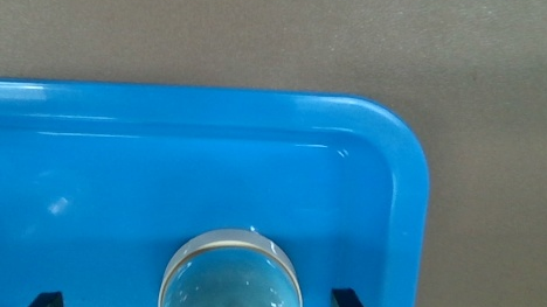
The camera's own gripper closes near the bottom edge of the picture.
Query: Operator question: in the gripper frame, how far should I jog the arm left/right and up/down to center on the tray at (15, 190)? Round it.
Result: The gripper should go 8 centimetres to the left and 3 centimetres up.
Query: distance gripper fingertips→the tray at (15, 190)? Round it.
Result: Around 10 centimetres to the tray at (15, 190).
